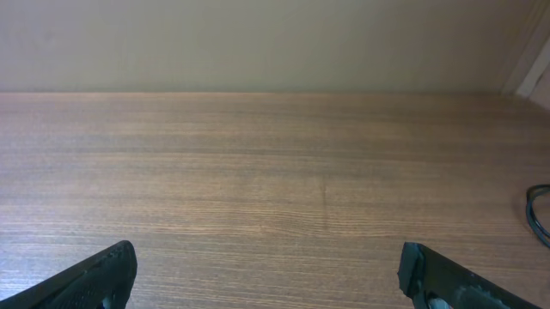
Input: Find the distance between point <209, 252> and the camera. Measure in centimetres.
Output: About 28.4 cm.
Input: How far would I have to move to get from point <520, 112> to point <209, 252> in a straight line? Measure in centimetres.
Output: About 63.2 cm.
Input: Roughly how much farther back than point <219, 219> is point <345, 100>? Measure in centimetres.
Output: About 25.4 cm.
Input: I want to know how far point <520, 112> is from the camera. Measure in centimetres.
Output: About 53.9 cm.
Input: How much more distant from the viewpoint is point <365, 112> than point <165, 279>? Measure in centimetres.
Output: About 27.4 cm.
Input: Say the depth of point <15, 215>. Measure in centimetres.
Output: About 32.3 cm.
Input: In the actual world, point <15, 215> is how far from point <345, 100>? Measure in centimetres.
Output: About 54.8 cm.
